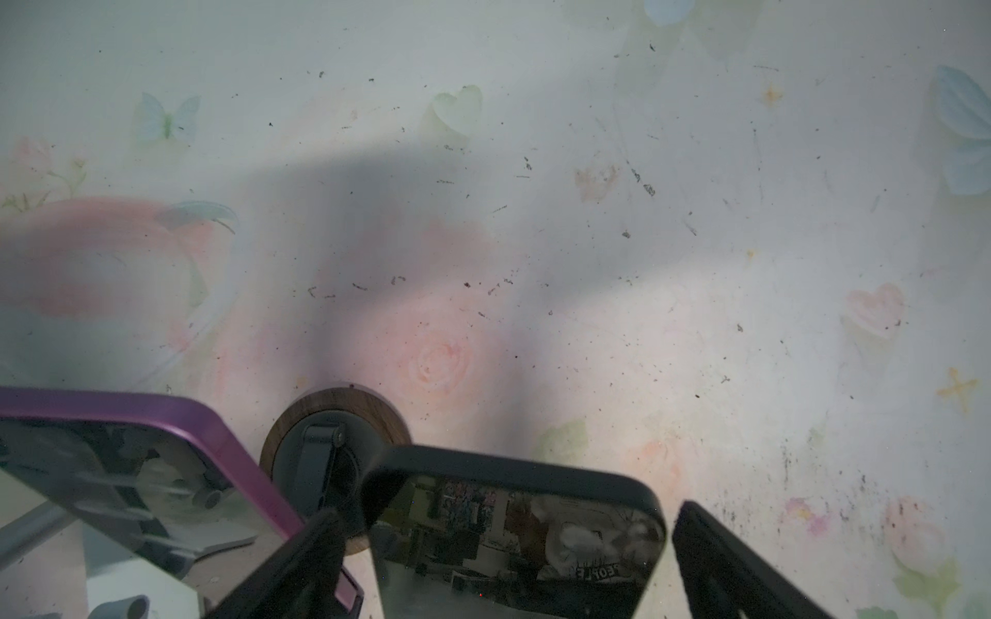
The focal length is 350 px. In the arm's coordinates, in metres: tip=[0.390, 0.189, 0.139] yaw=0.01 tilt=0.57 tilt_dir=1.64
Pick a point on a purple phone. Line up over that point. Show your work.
Purple phone: at (133, 482)
Spot straight below the gripper: (508, 429)
Offset right in the image ~ -0.107 m
Offset up in the image ~ 0.007 m, after correcting for the viewing angle (in raw pixels, the point is below the landing spot)
Image right, in the arm's axes = (cos(yaw), sin(yaw)) = (cos(0.01), sin(0.01)) = (1.000, 0.010)
Image up, in the arm's axes = (-sin(yaw), cos(yaw)) = (-0.010, 1.000)
Move = offset right * image right + offset up * image up = -0.107 * (1.000, 0.010) + 0.007 * (-0.010, 1.000) = (-0.107, 0.006) m
New position = tip + move = (0.390, 0.189) + (-0.107, 0.006) = (0.283, 0.195) m
Length of the move = sqrt((-0.107)**2 + 0.006**2) = 0.107 m
Lined up to begin with (within 0.02 m)? 0.107 >= 0.02, so no
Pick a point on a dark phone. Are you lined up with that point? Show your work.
Dark phone: at (515, 541)
Spot straight below the gripper: (508, 429)
Offset right in the image ~ 0.003 m
Offset up in the image ~ 0.004 m
Image right, in the arm's axes = (cos(yaw), sin(yaw)) = (cos(0.01), sin(0.01)) = (1.000, 0.010)
Image up, in the arm's axes = (-sin(yaw), cos(yaw)) = (-0.010, 1.000)
Move = offset right * image right + offset up * image up = 0.003 * (1.000, 0.010) + 0.004 * (-0.010, 1.000) = (0.003, 0.004) m
New position = tip + move = (0.390, 0.189) + (0.003, 0.004) = (0.393, 0.193) m
Length of the move = sqrt(0.003**2 + 0.004**2) = 0.005 m
Lined up (within 0.02 m)? 0.005 < 0.02, so yes
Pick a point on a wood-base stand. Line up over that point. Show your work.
Wood-base stand: at (332, 400)
Spot straight below the gripper: (508, 429)
Offset right in the image ~ -0.110 m
Offset up in the image ~ 0.016 m
Image right, in the arm's axes = (cos(yaw), sin(yaw)) = (cos(0.01), sin(0.01)) = (1.000, 0.010)
Image up, in the arm's axes = (-sin(yaw), cos(yaw)) = (-0.010, 1.000)
Move = offset right * image right + offset up * image up = -0.110 * (1.000, 0.010) + 0.016 * (-0.010, 1.000) = (-0.110, 0.015) m
New position = tip + move = (0.390, 0.189) + (-0.110, 0.015) = (0.280, 0.204) m
Length of the move = sqrt((-0.110)**2 + 0.015**2) = 0.111 m
Lined up to begin with (within 0.02 m)? 0.111 >= 0.02, so no
